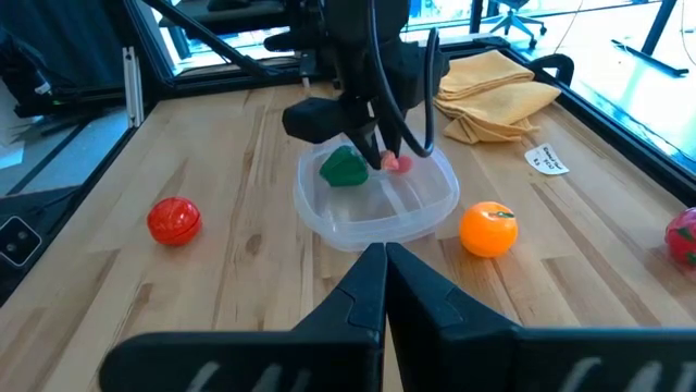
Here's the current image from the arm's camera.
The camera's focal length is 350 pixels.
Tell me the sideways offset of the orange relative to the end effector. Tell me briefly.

Approximately 4.6in right.

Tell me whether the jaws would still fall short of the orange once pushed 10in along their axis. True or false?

false

